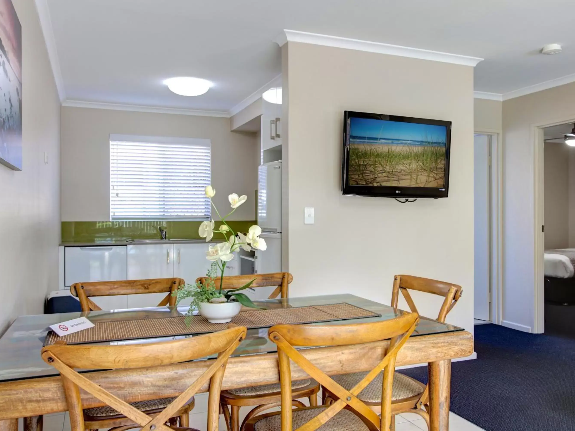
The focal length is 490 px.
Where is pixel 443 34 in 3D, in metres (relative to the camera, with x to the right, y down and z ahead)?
(1.09, -1.27, 3.39)

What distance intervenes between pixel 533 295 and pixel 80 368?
4.65m

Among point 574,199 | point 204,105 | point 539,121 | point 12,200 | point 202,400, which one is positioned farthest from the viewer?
point 574,199

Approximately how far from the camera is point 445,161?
3790 mm

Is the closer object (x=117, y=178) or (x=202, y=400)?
(x=202, y=400)

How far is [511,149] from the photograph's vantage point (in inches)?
196

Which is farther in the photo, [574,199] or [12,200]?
[574,199]

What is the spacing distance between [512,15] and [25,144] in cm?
293

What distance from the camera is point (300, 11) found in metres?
3.02

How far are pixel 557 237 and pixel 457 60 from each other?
5692 millimetres

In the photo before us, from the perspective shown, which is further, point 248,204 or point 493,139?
point 248,204

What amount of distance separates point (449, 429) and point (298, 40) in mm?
2651

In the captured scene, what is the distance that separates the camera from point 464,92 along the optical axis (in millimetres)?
3959

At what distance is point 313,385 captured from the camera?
84.2 inches

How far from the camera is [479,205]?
5225 millimetres

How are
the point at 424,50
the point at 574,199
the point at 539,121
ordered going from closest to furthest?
the point at 424,50 < the point at 539,121 < the point at 574,199

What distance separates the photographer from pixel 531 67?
411cm

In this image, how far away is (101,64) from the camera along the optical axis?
4.14 meters

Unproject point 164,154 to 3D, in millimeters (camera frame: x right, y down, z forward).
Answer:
(-1497, -744, 5992)

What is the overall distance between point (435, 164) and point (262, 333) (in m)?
2.48

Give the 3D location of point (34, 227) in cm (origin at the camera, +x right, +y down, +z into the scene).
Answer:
(-148, 7, 288)

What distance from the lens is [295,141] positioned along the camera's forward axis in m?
3.42

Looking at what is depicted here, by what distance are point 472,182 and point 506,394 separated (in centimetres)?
169
